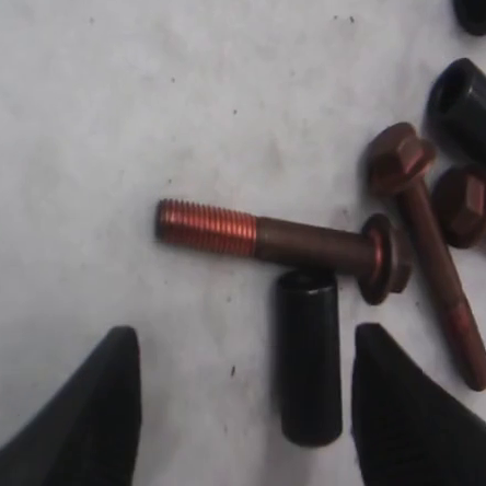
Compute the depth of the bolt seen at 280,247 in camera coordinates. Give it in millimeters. 129 millimeters
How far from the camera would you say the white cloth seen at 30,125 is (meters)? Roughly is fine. 0.11 meters
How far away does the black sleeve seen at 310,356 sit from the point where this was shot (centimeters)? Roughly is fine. 13 centimeters
